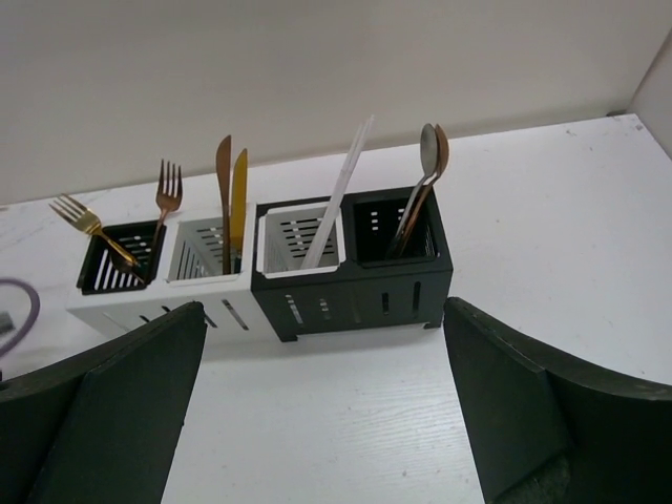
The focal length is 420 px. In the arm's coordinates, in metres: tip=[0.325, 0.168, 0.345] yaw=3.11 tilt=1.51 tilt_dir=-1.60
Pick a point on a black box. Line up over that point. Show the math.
Black box: at (372, 291)
Where the gripper would land: (378, 468)
Gap right in the image ≈ 0.009 m
Gap up in the image ≈ 0.135 m
Image right, in the arm's axes = (cos(yaw), sin(yaw)) = (cos(3.11), sin(3.11)) = (-1.000, 0.032)
Image up, in the arm's axes = (-sin(yaw), cos(yaw)) = (-0.032, -1.000)
Move = gap right × image right + gap up × image up = 0.009 × (-1.000, 0.032) + 0.135 × (-0.032, -1.000) = (-0.013, -0.135) m
Goal = tip + move = (0.325, 0.168) + (-0.013, -0.135) = (0.312, 0.033) m
Length of the move = √((-0.013)² + (-0.135)²) = 0.136 m
Lined up before the move (within 0.02 m)? 0.136 ≥ 0.02, so no
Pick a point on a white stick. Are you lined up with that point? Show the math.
White stick: at (311, 259)
Where the gripper would land: (378, 468)
Gap right in the image ≈ -0.053 m
Gap up in the image ≈ 0.183 m
Image right, in the arm's axes = (cos(yaw), sin(yaw)) = (cos(3.11), sin(3.11)) = (-1.000, 0.032)
Image up, in the arm's axes = (-sin(yaw), cos(yaw)) = (-0.032, -1.000)
Move = gap right × image right + gap up × image up = -0.053 × (-1.000, 0.032) + 0.183 × (-0.032, -1.000) = (0.047, -0.185) m
Goal = tip + move = (0.325, 0.168) + (0.047, -0.185) = (0.372, -0.017) m
Length of the move = √(0.047² + (-0.185)²) = 0.191 m
Lined up (within 0.02 m)? 0.191 ≥ 0.02, so no
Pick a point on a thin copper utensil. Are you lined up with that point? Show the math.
Thin copper utensil: at (444, 149)
Where the gripper would land: (378, 468)
Gap right in the image ≈ 0.089 m
Gap up in the image ≈ 0.238 m
Image right, in the arm's axes = (cos(yaw), sin(yaw)) = (cos(3.11), sin(3.11)) = (-1.000, 0.032)
Image up, in the arm's axes = (-sin(yaw), cos(yaw)) = (-0.032, -1.000)
Move = gap right × image right + gap up × image up = 0.089 × (-1.000, 0.032) + 0.238 × (-0.032, -1.000) = (-0.097, -0.235) m
Goal = tip + move = (0.325, 0.168) + (-0.097, -0.235) = (0.228, -0.067) m
Length of the move = √((-0.097)² + (-0.235)²) = 0.254 m
Lined up (within 0.02 m)? 0.254 ≥ 0.02, so no
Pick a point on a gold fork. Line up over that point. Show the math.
Gold fork: at (76, 214)
Where the gripper would land: (378, 468)
Gap right in the image ≈ -0.297 m
Gap up in the image ≈ 0.224 m
Image right, in the arm's axes = (cos(yaw), sin(yaw)) = (cos(3.11), sin(3.11)) = (-1.000, 0.032)
Image up, in the arm's axes = (-sin(yaw), cos(yaw)) = (-0.032, -1.000)
Move = gap right × image right + gap up × image up = -0.297 × (-1.000, 0.032) + 0.224 × (-0.032, -1.000) = (0.290, -0.234) m
Goal = tip + move = (0.325, 0.168) + (0.290, -0.234) = (0.615, -0.066) m
Length of the move = √(0.290² + (-0.234)²) = 0.373 m
Lined up before the move (within 0.02 m)? 0.373 ≥ 0.02, so no
